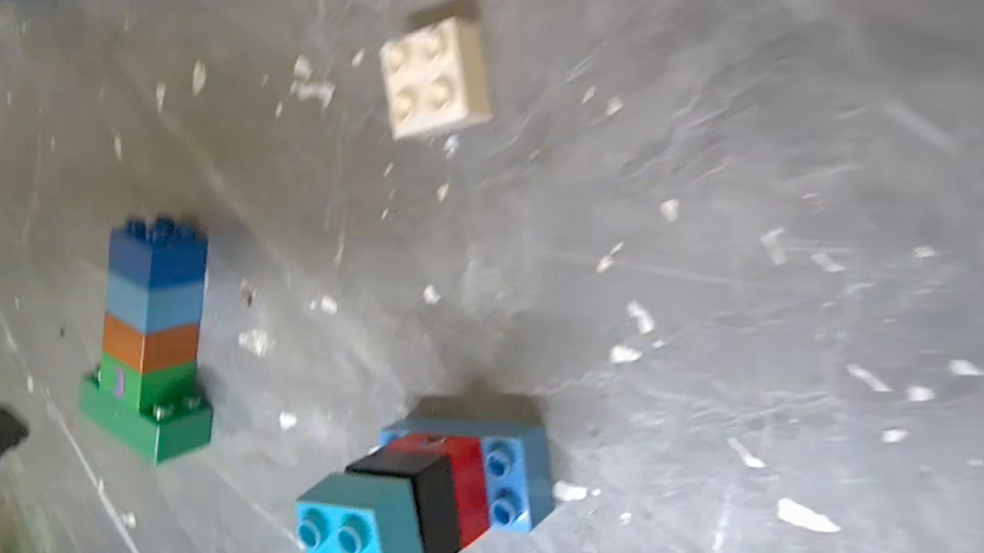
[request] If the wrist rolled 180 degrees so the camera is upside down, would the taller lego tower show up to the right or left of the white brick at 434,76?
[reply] right
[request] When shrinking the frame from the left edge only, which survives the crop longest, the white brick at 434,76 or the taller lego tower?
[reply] the white brick
